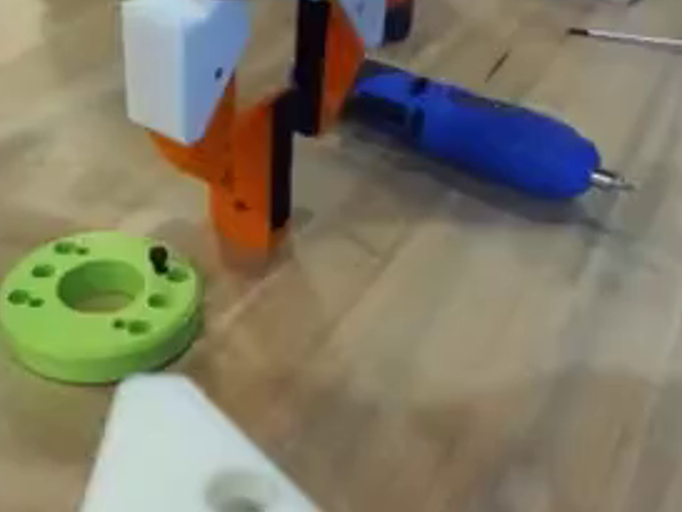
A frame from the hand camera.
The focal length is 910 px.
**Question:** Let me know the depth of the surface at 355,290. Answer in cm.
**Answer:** 45 cm

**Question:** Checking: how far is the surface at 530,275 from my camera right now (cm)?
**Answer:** 48 cm

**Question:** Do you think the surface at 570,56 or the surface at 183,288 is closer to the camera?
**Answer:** the surface at 183,288

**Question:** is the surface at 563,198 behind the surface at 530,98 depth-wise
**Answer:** no

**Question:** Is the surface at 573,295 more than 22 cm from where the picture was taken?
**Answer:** yes

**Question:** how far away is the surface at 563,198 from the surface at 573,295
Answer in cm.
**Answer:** 9 cm

